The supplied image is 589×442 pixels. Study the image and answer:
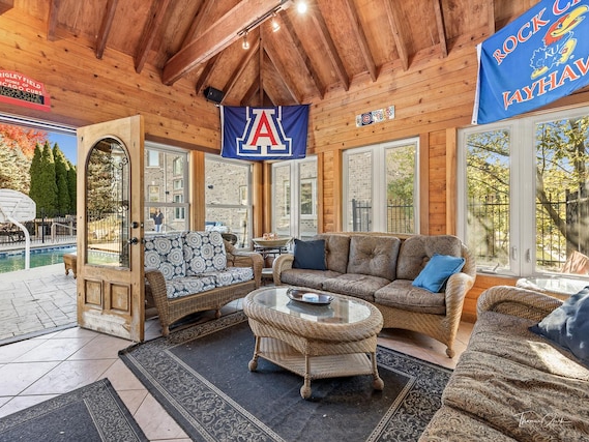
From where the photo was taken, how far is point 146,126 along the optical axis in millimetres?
3866

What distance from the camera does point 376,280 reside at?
10.9 feet

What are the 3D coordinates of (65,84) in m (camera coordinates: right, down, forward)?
(-2.51, -1.50, 3.10)

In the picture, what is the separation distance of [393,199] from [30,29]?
4619 mm

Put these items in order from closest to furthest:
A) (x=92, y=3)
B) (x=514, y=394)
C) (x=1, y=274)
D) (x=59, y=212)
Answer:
1. (x=514, y=394)
2. (x=92, y=3)
3. (x=1, y=274)
4. (x=59, y=212)

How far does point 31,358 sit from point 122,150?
1993 millimetres

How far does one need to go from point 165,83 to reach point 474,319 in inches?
196

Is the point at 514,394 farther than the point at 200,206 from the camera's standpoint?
No

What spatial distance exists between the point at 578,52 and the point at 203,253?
3974mm

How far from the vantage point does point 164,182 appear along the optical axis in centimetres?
434

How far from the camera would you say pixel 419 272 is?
3287 millimetres

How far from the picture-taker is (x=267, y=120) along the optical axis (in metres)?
4.80

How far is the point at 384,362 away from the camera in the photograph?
7.97 ft

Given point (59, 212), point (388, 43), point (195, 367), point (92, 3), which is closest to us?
point (195, 367)

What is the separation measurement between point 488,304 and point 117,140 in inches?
138

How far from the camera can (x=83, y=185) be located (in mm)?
3036

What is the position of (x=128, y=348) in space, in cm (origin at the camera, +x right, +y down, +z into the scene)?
(-148, 114, 256)

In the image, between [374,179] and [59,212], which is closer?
[374,179]

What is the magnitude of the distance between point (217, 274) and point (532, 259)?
11.3 feet

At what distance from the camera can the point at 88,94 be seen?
329 cm

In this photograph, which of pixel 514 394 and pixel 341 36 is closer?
pixel 514 394

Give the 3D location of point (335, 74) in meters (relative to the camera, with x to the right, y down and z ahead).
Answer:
(0.61, -2.22, 4.48)

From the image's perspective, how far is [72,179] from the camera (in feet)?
37.0
